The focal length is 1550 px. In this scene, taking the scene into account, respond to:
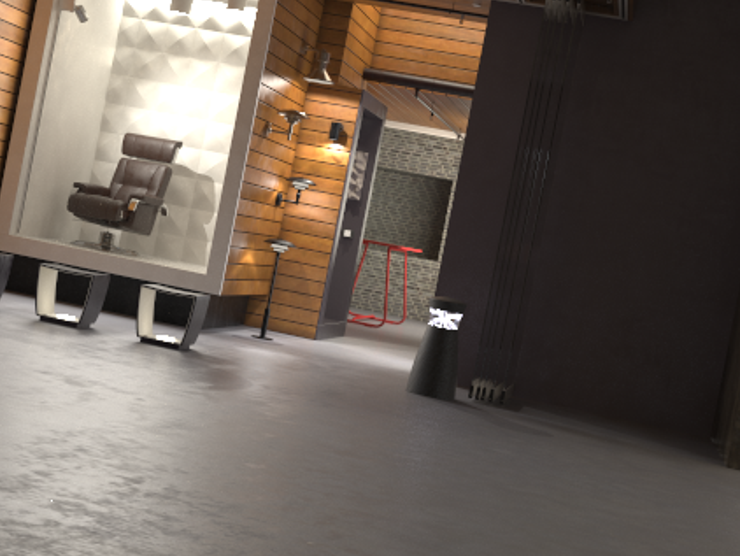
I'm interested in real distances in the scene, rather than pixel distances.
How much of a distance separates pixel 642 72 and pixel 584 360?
2.26m

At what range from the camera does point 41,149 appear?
1305 centimetres

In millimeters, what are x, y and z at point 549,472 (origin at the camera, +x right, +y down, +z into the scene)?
(911, 989, 7990)

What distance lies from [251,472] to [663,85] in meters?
6.85

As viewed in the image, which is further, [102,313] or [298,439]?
[102,313]

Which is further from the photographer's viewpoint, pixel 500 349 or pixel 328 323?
pixel 328 323

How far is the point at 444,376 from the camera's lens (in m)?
10.8

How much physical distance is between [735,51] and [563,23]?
5.60 ft

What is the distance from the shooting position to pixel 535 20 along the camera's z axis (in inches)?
480

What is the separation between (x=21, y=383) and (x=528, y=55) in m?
6.03

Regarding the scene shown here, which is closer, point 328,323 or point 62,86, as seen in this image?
point 62,86

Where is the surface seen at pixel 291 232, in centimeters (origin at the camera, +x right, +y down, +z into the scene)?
(-71, -42, 1411)

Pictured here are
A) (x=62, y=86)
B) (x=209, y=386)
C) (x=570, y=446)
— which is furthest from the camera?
(x=62, y=86)

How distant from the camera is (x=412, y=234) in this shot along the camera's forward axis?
22763 mm

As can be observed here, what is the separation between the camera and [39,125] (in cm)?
1291

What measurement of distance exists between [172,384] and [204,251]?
5716 millimetres

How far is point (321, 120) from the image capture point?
14.1m

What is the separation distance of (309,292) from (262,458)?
24.7ft

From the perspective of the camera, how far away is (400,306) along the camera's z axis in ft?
71.7

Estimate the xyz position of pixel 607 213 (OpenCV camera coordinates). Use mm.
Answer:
(1829, -503, 12086)

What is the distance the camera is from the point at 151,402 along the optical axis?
7.64 m

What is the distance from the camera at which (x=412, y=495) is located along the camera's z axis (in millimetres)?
6385

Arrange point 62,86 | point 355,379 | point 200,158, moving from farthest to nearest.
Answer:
point 200,158 → point 62,86 → point 355,379
